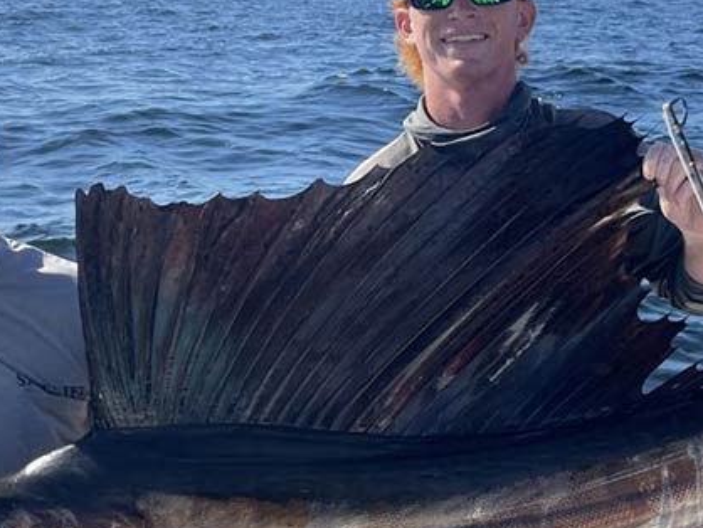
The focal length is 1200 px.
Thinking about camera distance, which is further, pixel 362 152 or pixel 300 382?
pixel 362 152

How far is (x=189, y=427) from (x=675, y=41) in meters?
28.2

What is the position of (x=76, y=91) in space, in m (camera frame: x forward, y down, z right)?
(18.82, -2.63, -4.20)

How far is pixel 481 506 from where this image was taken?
1783mm

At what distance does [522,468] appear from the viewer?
1.81 meters

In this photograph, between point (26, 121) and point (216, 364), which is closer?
point (216, 364)

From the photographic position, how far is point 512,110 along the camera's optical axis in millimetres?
2155

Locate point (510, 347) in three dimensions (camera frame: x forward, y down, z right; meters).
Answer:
(1.89, 0.13, 0.25)

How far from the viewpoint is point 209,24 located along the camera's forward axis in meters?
38.9

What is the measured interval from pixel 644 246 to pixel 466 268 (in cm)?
34

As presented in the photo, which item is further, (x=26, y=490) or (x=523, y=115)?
(x=523, y=115)

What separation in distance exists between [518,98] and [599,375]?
22.3 inches

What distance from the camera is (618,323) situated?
6.19ft

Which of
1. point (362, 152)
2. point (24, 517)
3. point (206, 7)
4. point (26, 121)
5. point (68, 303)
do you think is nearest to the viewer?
point (24, 517)

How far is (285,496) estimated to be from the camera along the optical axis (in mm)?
1768

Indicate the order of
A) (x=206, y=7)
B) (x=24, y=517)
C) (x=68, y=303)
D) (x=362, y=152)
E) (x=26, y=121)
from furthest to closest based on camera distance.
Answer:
(x=206, y=7) > (x=26, y=121) > (x=362, y=152) > (x=68, y=303) > (x=24, y=517)

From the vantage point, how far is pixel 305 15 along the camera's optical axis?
146 feet

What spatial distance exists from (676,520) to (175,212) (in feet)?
2.96

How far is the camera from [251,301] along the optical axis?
1.85 m

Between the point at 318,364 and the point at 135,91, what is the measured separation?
17.3 meters

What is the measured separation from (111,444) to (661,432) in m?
0.84

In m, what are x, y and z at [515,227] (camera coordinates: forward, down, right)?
(1.86, -0.06, 0.26)

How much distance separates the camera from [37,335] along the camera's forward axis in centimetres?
199
